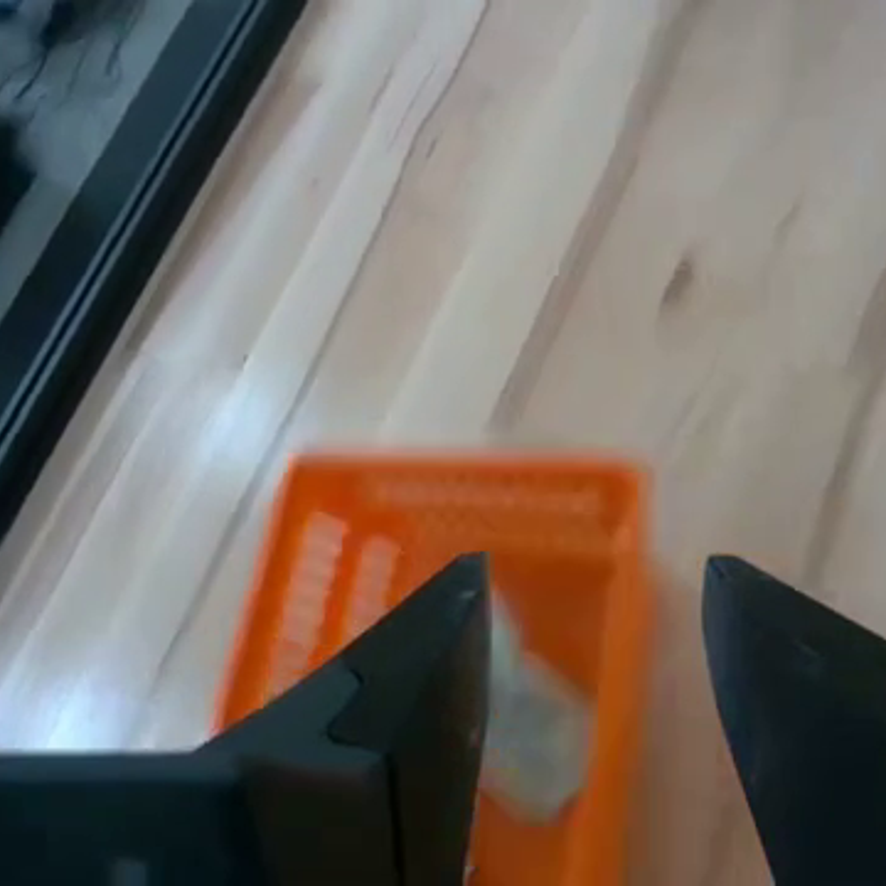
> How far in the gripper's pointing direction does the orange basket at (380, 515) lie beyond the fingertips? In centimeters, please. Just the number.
13.2
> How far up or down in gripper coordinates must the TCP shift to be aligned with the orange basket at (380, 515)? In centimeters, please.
down: 5.0
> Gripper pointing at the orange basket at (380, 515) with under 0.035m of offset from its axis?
No.
